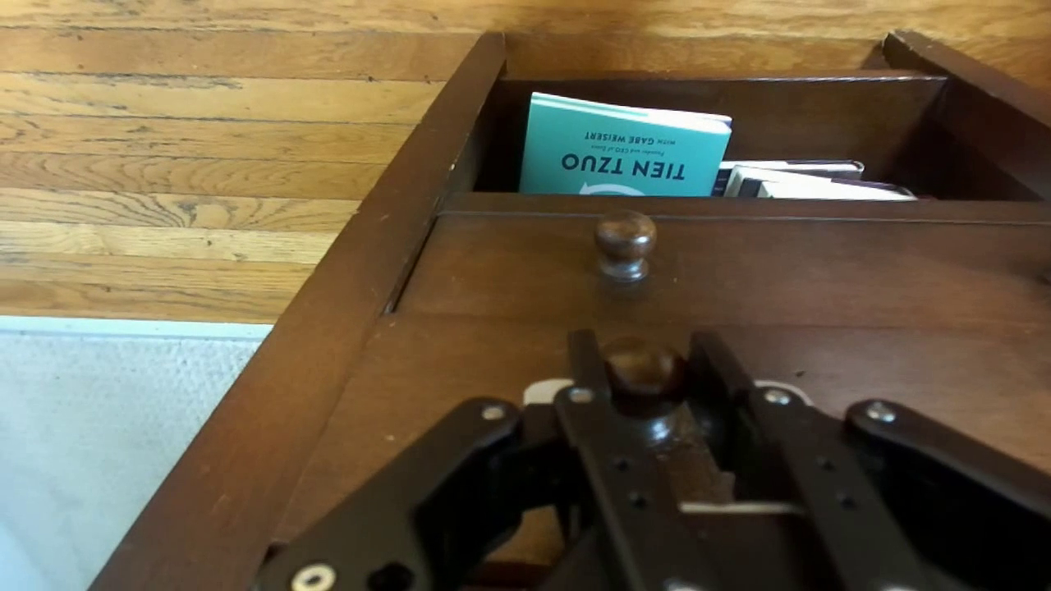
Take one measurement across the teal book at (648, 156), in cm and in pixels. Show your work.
Real span ~ 16.0 cm
Opposite edges: (525, 142), (718, 165)
Apparent span = sqrt((718 - 525)**2 + (165 - 142)**2) = 194 px
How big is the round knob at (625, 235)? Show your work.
Real span ~ 3.1 cm
Opposite edges: (625, 210), (625, 281)
Apparent span = 281 - 210 = 71 px
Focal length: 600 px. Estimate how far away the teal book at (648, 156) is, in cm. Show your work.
Depth = focal length * real span / apparent span = 600 * 16.0 / 194 = 49.5 cm
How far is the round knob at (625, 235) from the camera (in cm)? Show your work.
Depth = focal length * real span / apparent span = 600 * 3.1 / 71 = 26.2 cm
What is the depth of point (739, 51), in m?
0.666
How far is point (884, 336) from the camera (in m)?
0.219
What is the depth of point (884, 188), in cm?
53.2
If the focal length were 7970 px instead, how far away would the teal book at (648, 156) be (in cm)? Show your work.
Depth = focal length * real span / apparent span = 7970 * 16.0 / 194 = 657.3 cm
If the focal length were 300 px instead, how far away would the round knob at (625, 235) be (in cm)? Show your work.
Depth = focal length * real span / apparent span = 300 * 3.1 / 71 = 13.1 cm
